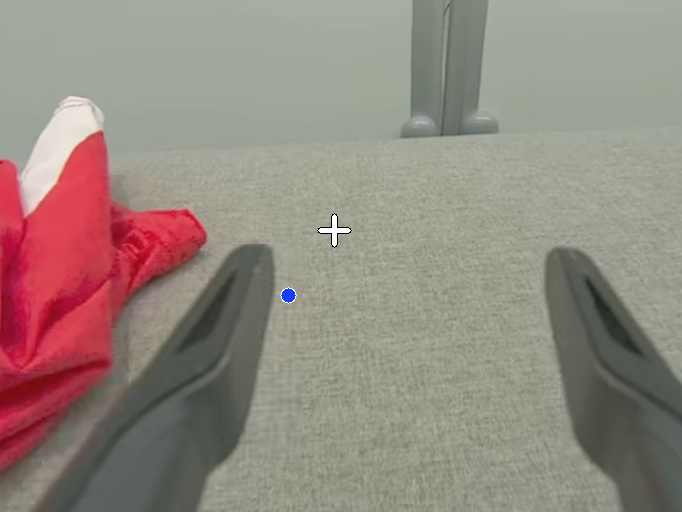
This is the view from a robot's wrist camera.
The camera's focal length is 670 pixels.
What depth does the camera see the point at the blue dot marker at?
The distance between the lens and the point at the blue dot marker is 245 millimetres.
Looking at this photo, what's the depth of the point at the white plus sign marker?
The distance from the camera to the point at the white plus sign marker comes out to 280 millimetres.
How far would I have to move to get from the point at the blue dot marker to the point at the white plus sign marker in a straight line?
Going straight from the point at the blue dot marker to the point at the white plus sign marker covers 47 millimetres.
